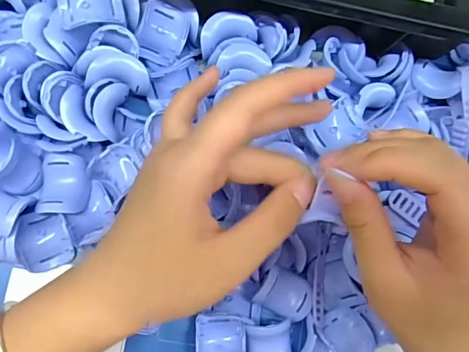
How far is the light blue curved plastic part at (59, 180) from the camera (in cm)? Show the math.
Edge pixels: (63, 153), (63, 213)
True size ≈ 3.8 cm
Apparent size = 213 - 153 = 60 px
Focal length ≈ 470 px
Distance = focal length · true size / apparent size = 470 · 3.8 / 60 = 29.8 cm
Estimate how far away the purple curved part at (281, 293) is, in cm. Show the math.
Edge pixels: (262, 283), (311, 308)
True size ≈ 3.5 cm
Apparent size = √((311 - 262)² + (308 - 283)²) = 55 px
Distance = focal length · true size / apparent size = 470 · 3.5 / 55 = 29.9 cm
